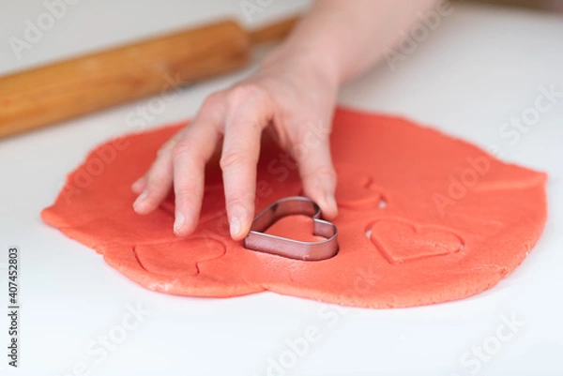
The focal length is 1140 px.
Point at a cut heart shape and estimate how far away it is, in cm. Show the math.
Position in the image: (412, 240)
Edges: (369, 236), (463, 245)
Size in pixels = √((463 - 369)² + (245 - 236)²) = 94 px
Actual size ≈ 5.1 cm
Distance = focal length · actual size / size in pixels = 1140 · 5.1 / 94 = 61.9 cm
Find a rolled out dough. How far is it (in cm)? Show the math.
Position in the image: (380, 221)
Edges: (46, 221), (545, 218)
Size in pixels = √((545 - 46)² + (221 - 218)²) = 499 px
Actual size ≈ 27.9 cm
Distance = focal length · actual size / size in pixels = 1140 · 27.9 / 499 = 63.7 cm
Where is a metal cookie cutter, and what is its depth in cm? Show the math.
Position in the image: (291, 244)
Edges: (251, 227), (337, 237)
Size in pixels = √((337 - 251)² + (237 - 227)²) = 87 px
Actual size ≈ 4.6 cm
Distance = focal length · actual size / size in pixels = 1140 · 4.6 / 87 = 60.3 cm
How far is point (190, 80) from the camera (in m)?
0.827
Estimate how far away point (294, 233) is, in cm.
62.1
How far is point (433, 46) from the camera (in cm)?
88.4
